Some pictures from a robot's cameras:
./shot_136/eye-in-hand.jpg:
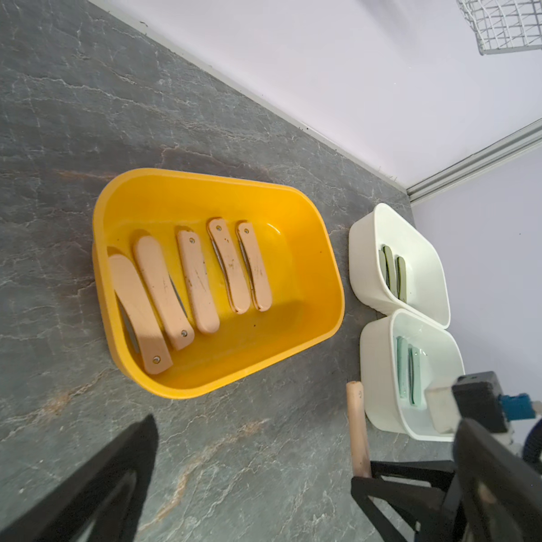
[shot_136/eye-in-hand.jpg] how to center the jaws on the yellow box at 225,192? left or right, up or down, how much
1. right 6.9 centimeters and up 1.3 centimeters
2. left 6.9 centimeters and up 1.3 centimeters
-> 2.
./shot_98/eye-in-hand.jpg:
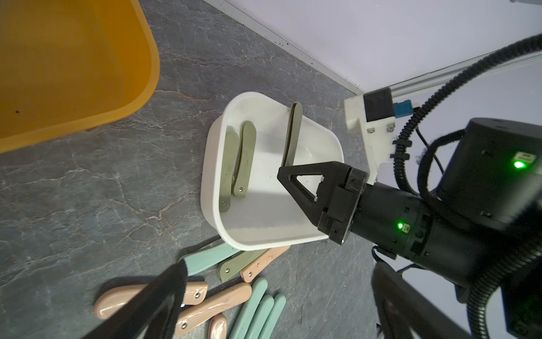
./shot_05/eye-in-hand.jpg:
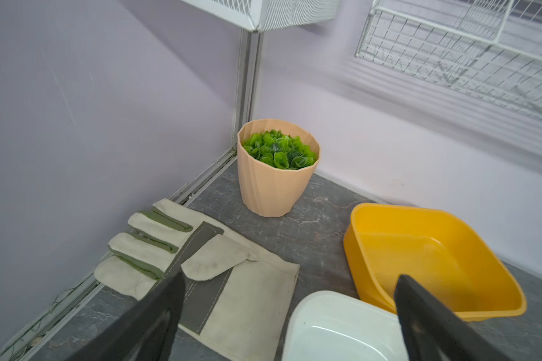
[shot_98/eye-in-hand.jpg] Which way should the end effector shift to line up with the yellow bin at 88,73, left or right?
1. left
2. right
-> 1.
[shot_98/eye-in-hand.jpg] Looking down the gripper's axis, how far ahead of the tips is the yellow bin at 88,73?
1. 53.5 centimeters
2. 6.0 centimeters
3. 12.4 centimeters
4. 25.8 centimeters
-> 3.
